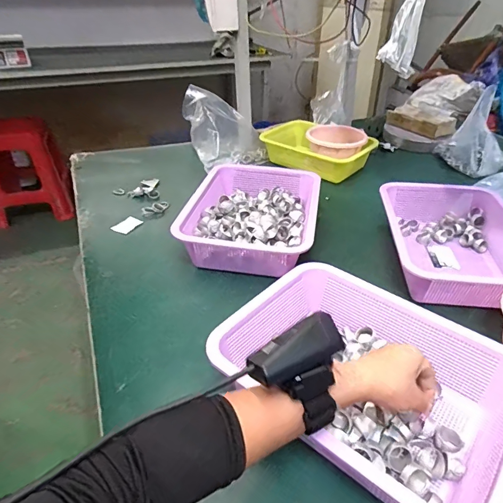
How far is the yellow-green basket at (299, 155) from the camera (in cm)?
103.4
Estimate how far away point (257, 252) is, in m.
0.706
